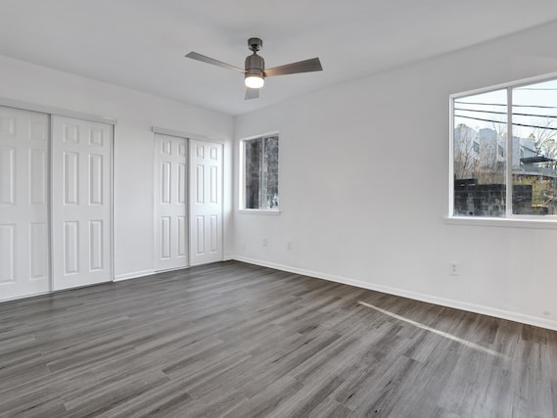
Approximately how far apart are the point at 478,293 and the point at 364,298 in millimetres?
1146

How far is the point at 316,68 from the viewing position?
265 cm

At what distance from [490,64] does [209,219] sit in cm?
446

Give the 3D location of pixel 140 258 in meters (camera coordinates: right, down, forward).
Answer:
(-2.08, 0.75, 4.49)

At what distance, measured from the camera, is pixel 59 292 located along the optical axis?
12.2ft

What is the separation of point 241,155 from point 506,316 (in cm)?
454

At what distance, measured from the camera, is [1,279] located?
337 centimetres

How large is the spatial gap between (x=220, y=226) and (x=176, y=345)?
3260mm

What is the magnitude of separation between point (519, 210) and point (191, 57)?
11.1ft

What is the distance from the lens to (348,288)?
386 cm

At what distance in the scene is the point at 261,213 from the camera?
5.20 m

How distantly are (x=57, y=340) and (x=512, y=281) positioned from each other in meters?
4.09

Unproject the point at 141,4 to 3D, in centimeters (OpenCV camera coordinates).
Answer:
(-112, -167, 243)

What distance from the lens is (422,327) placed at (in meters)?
2.68

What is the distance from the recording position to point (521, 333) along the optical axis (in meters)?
2.56

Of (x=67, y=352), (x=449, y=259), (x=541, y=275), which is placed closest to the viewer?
(x=67, y=352)

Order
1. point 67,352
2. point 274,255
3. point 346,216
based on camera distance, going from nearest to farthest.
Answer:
point 67,352, point 346,216, point 274,255

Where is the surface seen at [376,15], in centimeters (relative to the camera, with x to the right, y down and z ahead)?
(84, -166, 253)

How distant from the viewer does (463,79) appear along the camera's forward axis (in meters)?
3.09

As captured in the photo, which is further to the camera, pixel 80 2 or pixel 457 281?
pixel 457 281

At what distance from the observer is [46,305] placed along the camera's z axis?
127 inches

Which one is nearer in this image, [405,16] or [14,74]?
[405,16]

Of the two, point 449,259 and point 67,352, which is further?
point 449,259
